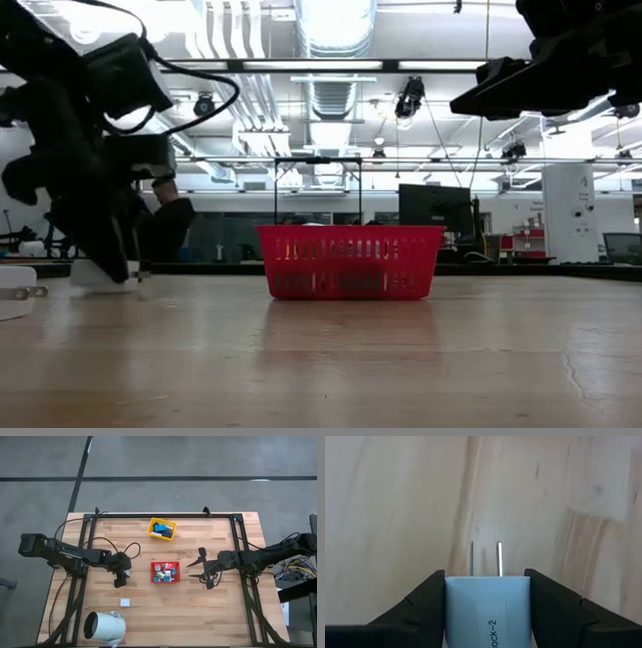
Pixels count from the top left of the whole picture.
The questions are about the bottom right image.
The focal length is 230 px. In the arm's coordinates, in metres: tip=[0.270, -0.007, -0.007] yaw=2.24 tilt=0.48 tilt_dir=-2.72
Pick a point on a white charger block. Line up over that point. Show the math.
White charger block: pixel (486, 613)
Where the gripper would land: (488, 577)
Gap right in the picture ≈ -0.005 m
Gap up in the picture ≈ -0.013 m
Picture right, in the arm's axes = (cos(yaw), sin(yaw)) = (cos(2.24), sin(2.24)) = (-0.620, 0.784)
Picture up, in the arm's axes = (-sin(yaw), cos(yaw)) = (-0.784, -0.620)
Move = gap right × picture right + gap up × picture up = -0.005 × (-0.620, 0.784) + (-0.013) × (-0.784, -0.620) = (0.013, 0.004) m
Target = tip + move = (0.270, -0.007) + (0.013, 0.004) = (0.283, -0.003) m
Distance to move = √(0.013² + 0.004²) = 0.014 m
Lined up before moving (within 0.02 m)? 0.014 < 0.02, so yes
